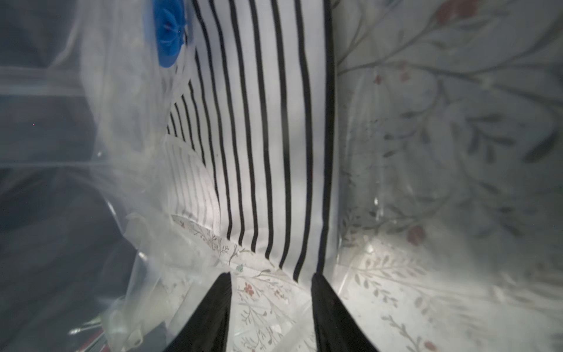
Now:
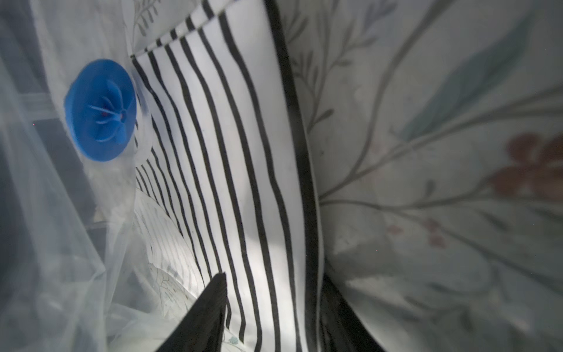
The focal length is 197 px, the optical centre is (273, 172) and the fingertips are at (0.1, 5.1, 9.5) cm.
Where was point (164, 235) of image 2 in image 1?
[184, 175]
